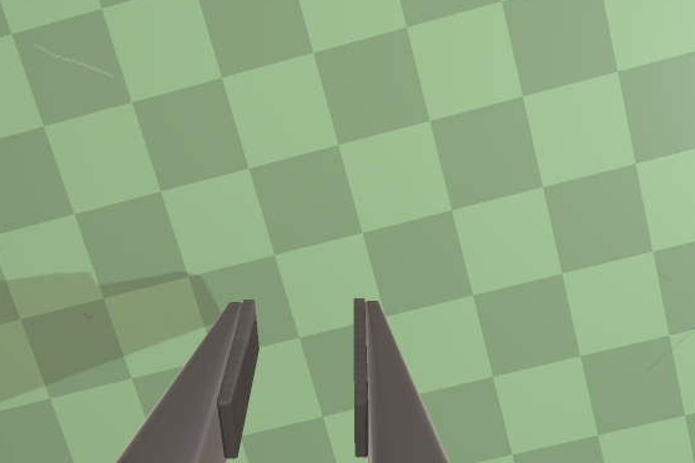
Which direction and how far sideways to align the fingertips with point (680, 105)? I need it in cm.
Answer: 6.4 cm right
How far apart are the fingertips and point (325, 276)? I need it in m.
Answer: ~0.018 m
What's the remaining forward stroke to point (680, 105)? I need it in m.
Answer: ~0.024 m
